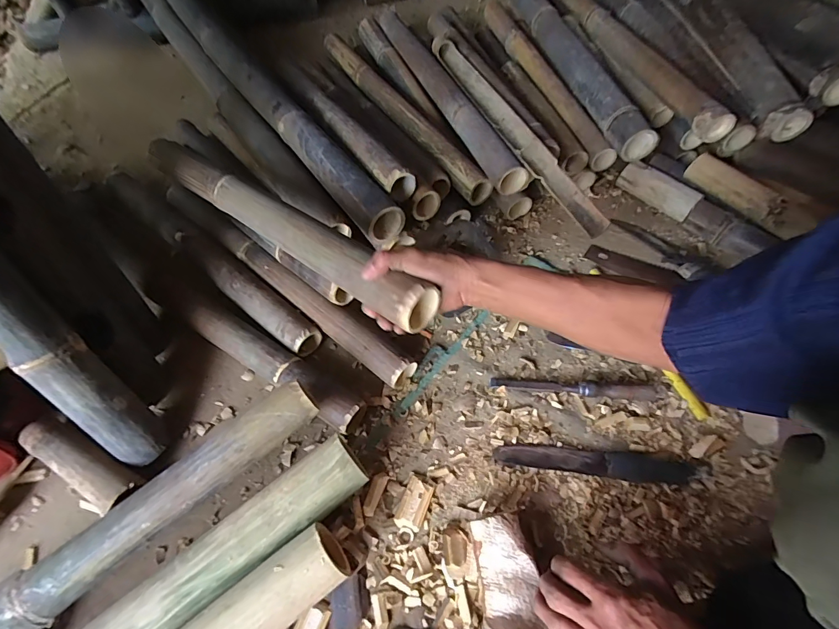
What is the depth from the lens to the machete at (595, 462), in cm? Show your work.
Opposite edges: (492, 456), (698, 470)
Actual size across the view ≈ 29.1 cm
Size in the image = √((698 − 492)² + (470 − 456)²) = 206 px
Focal length ≈ 410 px
Depth = focal length × actual size / size in the image = 410 × 29.1 / 206 = 57.9 cm
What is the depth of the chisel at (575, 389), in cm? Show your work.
Opposite edges: (490, 384), (661, 394)
Actual size across the view ≈ 26.7 cm
Size in the image = √((661 − 490)² + (394 − 384)²) = 171 px
Depth = focal length × actual size / size in the image = 410 × 26.7 / 171 = 64.0 cm
